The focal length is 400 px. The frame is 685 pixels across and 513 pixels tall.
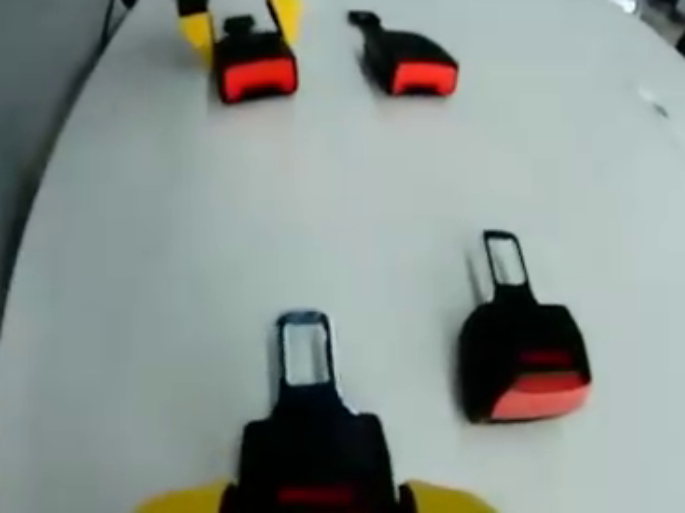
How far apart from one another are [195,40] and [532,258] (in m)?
0.251

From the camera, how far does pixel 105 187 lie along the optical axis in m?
0.194

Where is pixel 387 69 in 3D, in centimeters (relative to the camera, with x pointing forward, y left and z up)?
(23.4, -3.1, 12.1)

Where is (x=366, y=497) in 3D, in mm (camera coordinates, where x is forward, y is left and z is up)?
(96, -9, -67)

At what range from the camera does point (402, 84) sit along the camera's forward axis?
0.778 ft

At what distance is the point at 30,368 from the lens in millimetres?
135

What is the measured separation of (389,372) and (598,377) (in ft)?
0.367

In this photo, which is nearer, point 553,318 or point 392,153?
point 553,318

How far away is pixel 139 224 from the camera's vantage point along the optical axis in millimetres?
181

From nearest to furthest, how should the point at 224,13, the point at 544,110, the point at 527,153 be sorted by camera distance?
the point at 527,153, the point at 544,110, the point at 224,13

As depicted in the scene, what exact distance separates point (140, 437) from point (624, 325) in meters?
0.248

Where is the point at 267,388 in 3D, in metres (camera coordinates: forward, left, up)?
(0.145, 0.029, -0.051)

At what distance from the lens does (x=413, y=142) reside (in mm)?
229

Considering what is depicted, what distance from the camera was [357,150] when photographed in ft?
0.722

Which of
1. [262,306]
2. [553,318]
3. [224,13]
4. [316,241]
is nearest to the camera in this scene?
[553,318]

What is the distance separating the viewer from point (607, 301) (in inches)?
7.32

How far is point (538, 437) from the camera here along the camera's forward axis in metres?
0.144

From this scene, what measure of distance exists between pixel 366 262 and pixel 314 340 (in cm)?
4.5

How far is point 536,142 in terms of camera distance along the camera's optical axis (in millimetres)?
250

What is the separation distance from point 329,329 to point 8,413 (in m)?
0.156

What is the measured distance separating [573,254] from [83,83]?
0.417m

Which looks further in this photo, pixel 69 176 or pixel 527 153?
pixel 527 153

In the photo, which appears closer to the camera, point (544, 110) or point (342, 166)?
point (342, 166)
